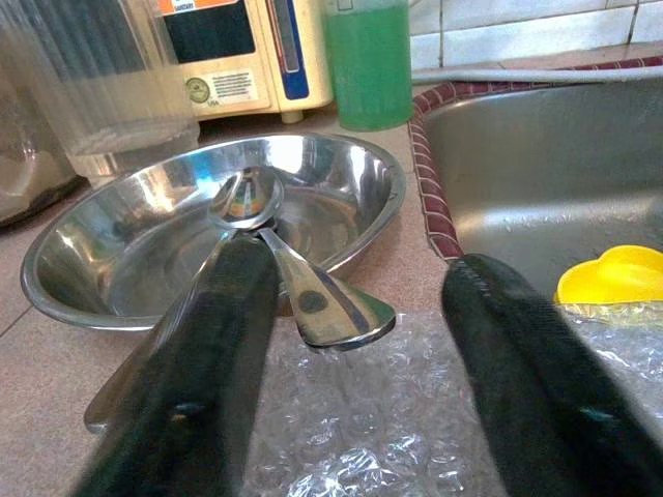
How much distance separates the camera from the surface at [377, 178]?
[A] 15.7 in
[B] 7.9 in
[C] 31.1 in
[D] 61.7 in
B
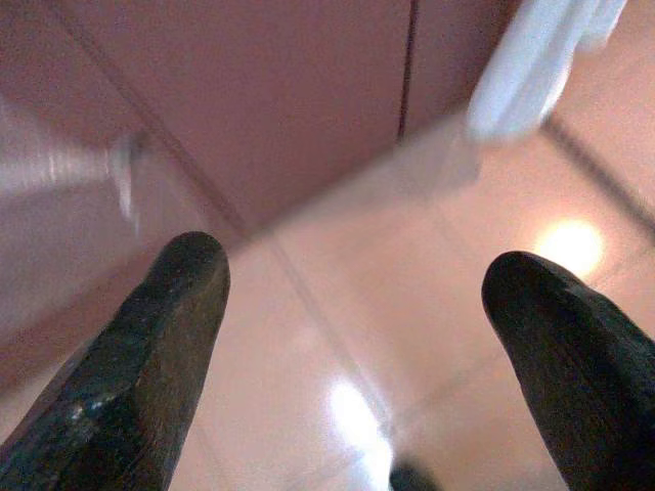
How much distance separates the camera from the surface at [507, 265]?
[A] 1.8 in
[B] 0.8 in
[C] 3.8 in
C
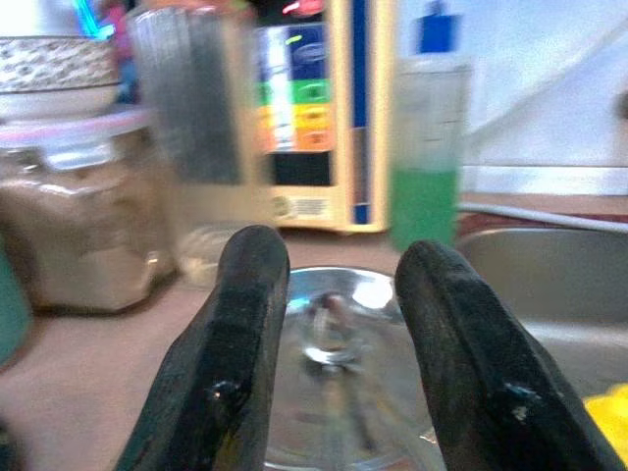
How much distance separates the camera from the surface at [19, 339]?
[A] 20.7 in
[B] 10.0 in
B
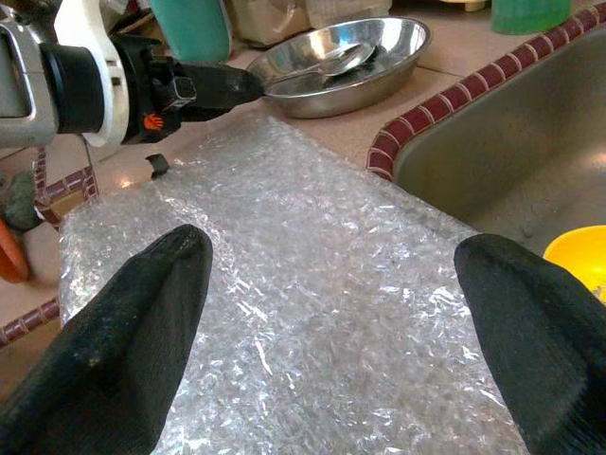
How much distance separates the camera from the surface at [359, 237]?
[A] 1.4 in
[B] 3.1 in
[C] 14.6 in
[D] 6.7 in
D
